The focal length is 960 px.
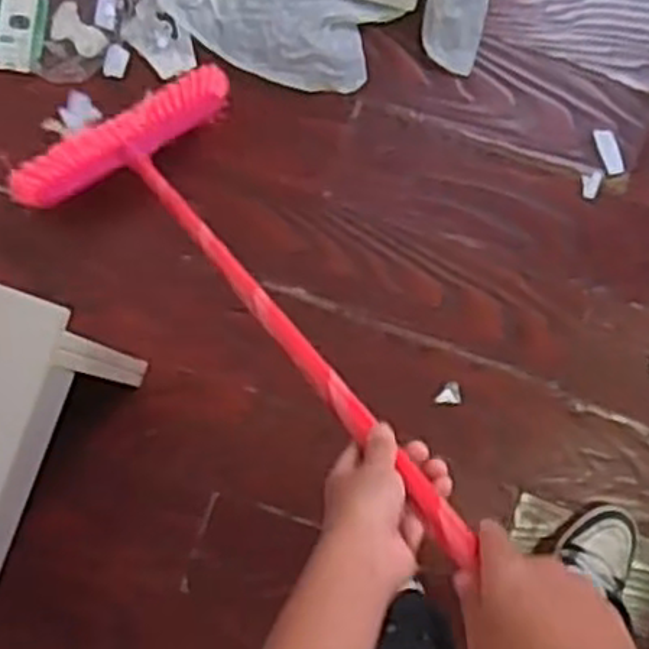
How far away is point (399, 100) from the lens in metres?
1.390

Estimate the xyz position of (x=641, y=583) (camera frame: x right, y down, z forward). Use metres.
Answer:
(0.438, 0.358, 1.307)

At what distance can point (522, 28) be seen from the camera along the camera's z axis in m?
1.420

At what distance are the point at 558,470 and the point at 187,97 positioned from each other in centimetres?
73.5

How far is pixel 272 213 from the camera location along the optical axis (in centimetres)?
134.6

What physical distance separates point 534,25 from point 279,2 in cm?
36.8

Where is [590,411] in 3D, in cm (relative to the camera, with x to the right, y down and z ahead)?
(37.7, 12.4, 135.5)

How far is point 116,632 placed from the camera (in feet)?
4.409

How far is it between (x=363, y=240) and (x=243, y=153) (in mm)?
207

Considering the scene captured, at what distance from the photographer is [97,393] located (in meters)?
1.316

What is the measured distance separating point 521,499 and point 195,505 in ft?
1.506

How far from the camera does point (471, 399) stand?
1.343 metres

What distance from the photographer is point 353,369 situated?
1.325m

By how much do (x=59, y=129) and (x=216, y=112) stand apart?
0.228 meters

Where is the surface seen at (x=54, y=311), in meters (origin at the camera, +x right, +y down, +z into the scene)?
(-0.249, -0.011, 0.880)

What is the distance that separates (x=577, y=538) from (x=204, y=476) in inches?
20.56

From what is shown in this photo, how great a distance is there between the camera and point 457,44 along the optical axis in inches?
54.59

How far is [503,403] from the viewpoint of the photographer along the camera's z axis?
4.420 ft
